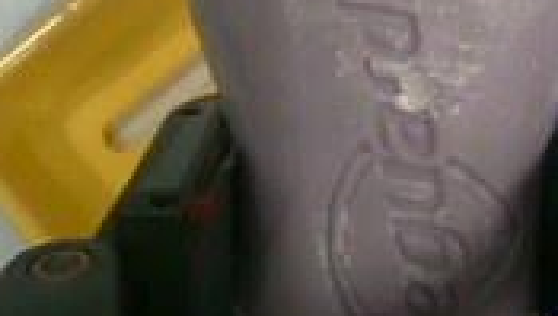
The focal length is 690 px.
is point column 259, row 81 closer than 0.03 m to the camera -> No
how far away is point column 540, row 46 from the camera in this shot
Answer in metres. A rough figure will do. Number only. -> 0.07
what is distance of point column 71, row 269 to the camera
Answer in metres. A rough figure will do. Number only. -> 0.07
